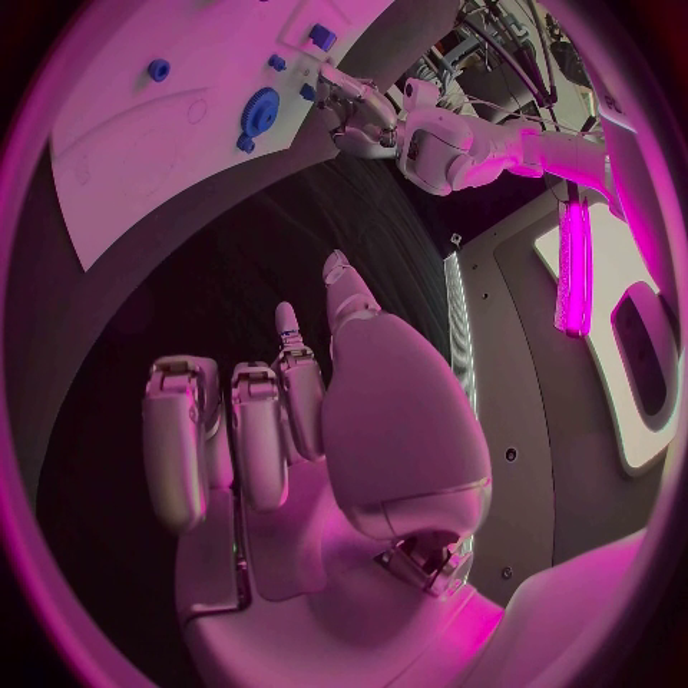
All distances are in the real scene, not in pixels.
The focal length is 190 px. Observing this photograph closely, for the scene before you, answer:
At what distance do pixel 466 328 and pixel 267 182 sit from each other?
2016mm

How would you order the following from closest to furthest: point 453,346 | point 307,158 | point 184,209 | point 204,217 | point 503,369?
point 184,209 → point 204,217 → point 307,158 → point 503,369 → point 453,346

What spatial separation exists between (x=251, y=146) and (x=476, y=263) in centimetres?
266.1

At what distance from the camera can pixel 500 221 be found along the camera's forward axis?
1.888m

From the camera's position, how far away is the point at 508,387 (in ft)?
3.750

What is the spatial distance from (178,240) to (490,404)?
1.832 m

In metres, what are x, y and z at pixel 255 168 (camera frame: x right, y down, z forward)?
(-0.165, -0.279, 0.302)

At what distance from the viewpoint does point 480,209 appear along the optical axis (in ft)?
6.408

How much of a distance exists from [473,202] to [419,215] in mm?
795

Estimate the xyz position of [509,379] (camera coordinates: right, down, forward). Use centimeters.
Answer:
(134.8, 22.4, 116.1)

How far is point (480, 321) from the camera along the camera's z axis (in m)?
1.627

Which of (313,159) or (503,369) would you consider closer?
(313,159)

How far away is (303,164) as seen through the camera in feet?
1.581

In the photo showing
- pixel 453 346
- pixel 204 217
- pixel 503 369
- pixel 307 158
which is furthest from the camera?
pixel 453 346

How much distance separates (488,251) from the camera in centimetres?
190.7

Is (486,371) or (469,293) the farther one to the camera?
(469,293)

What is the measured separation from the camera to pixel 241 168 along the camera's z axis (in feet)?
0.868

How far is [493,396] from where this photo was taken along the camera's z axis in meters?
1.220

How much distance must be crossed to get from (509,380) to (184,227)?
188.2 cm

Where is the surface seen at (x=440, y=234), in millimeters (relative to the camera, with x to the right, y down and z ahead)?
(1408, -1212, 2288)

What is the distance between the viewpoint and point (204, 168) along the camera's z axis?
17.7 centimetres

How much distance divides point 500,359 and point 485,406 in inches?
14.43

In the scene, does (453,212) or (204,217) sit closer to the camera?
(204,217)
